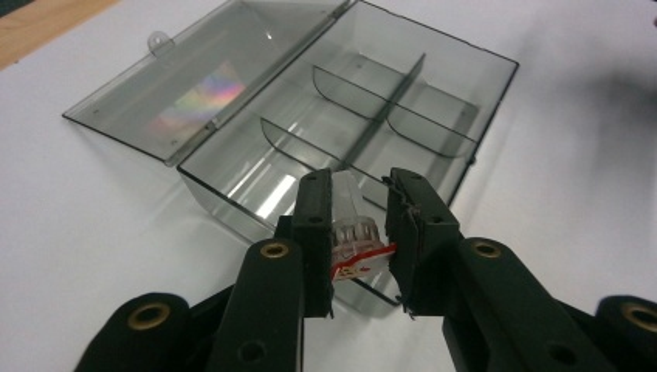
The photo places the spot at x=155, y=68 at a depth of twenty-six centimetres.
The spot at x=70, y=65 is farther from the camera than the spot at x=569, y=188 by four centimetres.
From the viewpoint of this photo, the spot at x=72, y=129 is twenty-three centimetres away.
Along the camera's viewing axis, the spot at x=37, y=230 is nineteen centimetres out.
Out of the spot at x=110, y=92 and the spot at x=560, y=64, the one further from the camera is the spot at x=560, y=64.
